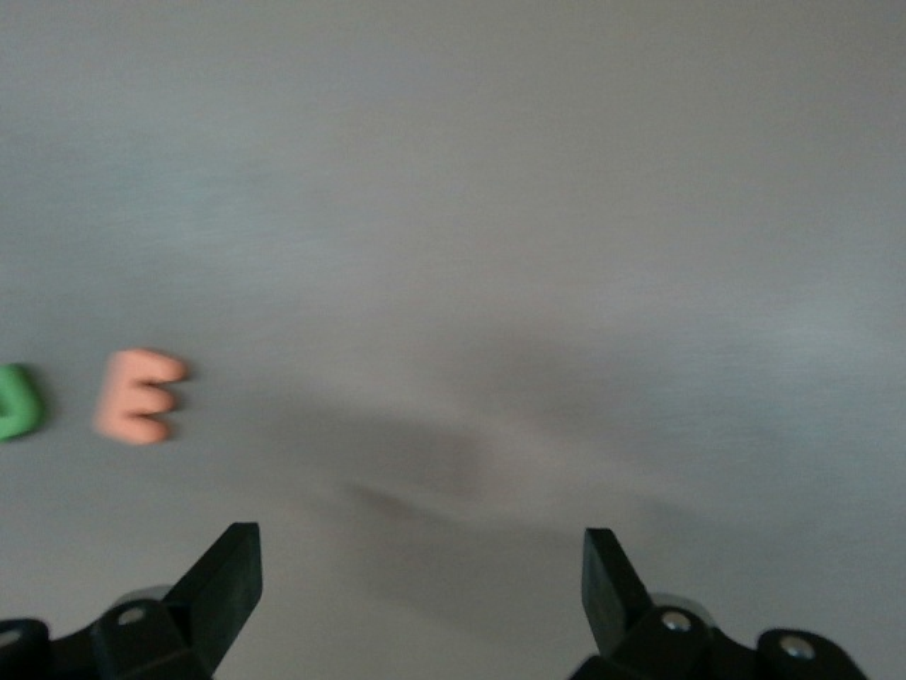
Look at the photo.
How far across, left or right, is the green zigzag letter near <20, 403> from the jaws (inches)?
5.8 inches to the left
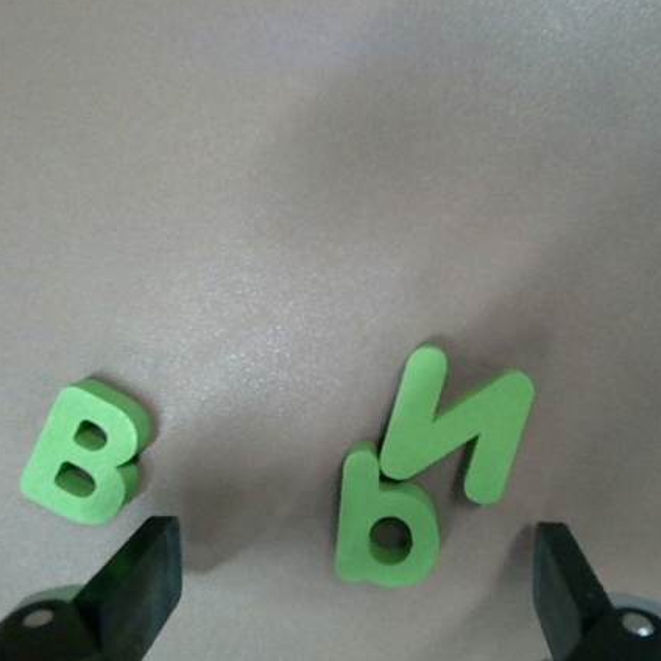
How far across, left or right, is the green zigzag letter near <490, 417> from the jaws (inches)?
1.3 inches to the right
